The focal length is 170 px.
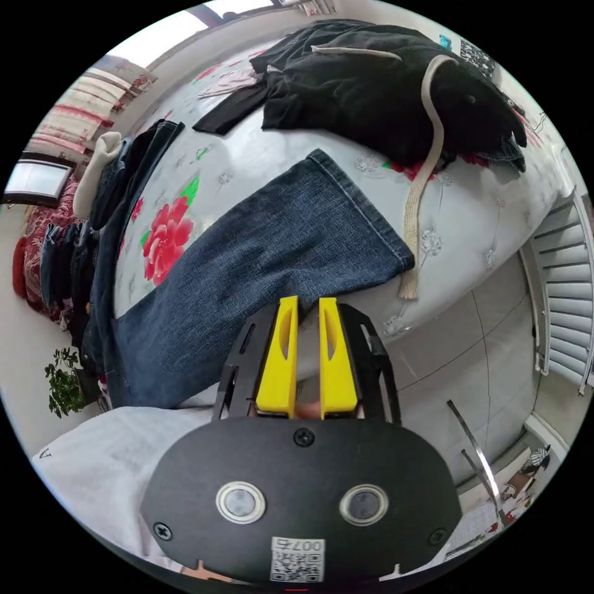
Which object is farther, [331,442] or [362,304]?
[362,304]

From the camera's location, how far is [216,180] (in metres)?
0.234

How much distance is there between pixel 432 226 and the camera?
16.0 centimetres

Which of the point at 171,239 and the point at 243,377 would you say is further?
the point at 171,239

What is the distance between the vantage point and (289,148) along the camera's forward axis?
0.660 feet

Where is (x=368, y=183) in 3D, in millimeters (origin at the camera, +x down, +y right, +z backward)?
(-148, 86, -177)

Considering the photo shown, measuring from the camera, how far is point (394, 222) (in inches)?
6.71

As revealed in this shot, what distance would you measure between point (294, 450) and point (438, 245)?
22.8 centimetres

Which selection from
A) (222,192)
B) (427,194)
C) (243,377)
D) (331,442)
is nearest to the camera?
(331,442)

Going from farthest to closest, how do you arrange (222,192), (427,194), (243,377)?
(222,192)
(427,194)
(243,377)

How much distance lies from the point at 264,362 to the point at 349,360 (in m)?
0.039

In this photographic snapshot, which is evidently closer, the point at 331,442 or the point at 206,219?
the point at 331,442

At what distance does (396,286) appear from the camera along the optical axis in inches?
6.77

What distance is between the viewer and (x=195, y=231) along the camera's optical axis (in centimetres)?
24.2

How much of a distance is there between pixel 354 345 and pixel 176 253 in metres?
0.320

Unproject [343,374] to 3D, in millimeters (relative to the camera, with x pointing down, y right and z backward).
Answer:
(31, 19, -69)

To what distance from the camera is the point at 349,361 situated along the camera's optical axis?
0.074 m

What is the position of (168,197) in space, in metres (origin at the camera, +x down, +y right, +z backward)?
(-0.229, -0.288, -0.275)

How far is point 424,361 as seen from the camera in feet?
2.633

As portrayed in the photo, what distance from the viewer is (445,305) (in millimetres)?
167

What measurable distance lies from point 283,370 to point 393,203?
0.214 meters

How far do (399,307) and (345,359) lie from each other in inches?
5.41

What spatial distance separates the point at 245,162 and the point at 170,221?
0.188 m
